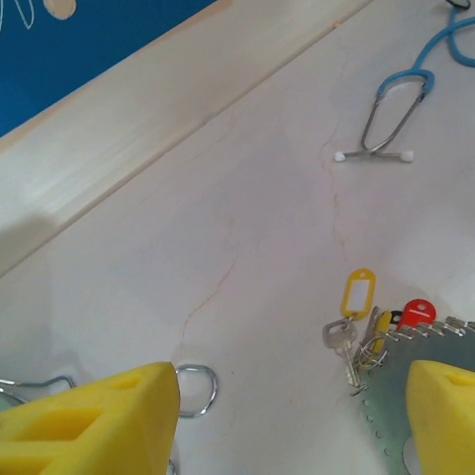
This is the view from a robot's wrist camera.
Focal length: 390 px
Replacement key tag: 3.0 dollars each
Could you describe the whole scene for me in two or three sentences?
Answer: A pale surface with thin reddish cracks runs diagonally beneath a lighter ledge and a blue area in the top left corner. A blue-tubed stethoscope lies at the upper right, and keys with yellow and red tags sit near a grey toothed object at the lower right. Two yellow gripper fingers reach in from the bottom corners, with some bent metal wire pieces near the left one.
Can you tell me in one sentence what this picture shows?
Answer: A yellow gripper is held over a pale, cracked surface with a stethoscope, some keys with coloured tags and a few metal items on it.
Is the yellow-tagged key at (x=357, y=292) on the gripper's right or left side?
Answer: Should be right.
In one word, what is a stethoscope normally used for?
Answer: Listening
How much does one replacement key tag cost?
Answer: One replacement key tag costs 3.0 dollars.
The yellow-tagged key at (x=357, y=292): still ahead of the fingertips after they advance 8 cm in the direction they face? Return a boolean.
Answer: true
